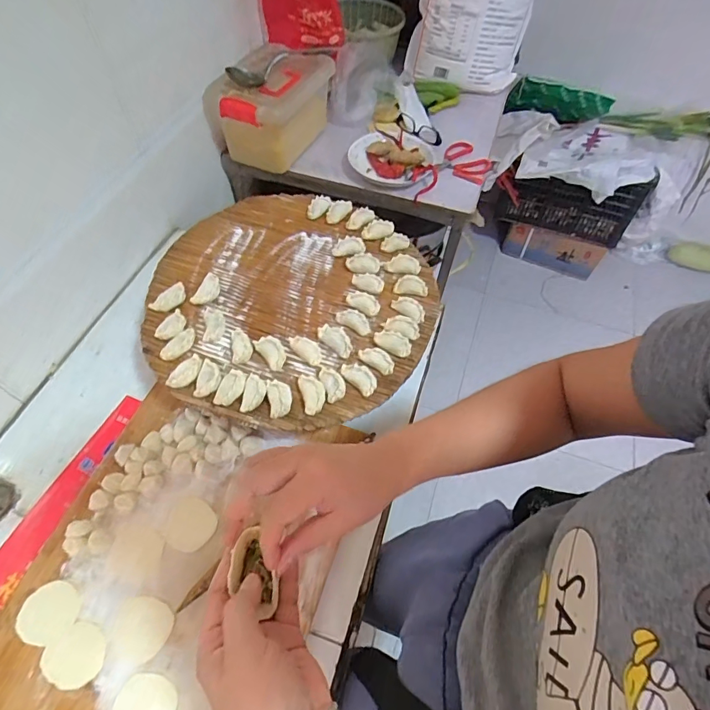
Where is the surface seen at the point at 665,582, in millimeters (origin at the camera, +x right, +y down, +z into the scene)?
(155, 114, 216)

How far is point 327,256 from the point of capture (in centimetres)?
75.8

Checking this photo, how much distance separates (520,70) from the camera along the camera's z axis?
1.404 metres

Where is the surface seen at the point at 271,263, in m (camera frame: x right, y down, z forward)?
(-0.144, -0.157, 0.742)

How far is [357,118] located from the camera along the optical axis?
1.150m

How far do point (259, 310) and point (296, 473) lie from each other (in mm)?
436

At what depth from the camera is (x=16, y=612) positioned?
0.540 metres

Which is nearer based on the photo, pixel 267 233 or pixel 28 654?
pixel 28 654

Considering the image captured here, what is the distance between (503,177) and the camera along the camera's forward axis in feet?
5.279

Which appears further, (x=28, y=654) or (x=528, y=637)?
(x=28, y=654)

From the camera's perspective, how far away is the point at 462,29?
1.119 metres

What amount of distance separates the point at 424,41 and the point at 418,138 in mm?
342

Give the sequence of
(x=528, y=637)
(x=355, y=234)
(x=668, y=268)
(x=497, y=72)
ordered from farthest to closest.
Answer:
(x=668, y=268), (x=497, y=72), (x=355, y=234), (x=528, y=637)

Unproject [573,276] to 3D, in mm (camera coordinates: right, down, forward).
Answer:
(959, -346, 1901)

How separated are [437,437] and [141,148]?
92.2 cm

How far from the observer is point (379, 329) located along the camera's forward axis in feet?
2.186

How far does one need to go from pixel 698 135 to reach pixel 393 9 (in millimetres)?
1132

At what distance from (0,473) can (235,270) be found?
471 mm

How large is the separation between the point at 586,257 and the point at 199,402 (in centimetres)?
175.9

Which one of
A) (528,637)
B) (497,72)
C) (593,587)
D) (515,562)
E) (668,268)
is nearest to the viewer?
(593,587)

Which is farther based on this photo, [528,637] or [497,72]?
[497,72]

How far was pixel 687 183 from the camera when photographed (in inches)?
62.87

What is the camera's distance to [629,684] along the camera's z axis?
20.3 cm
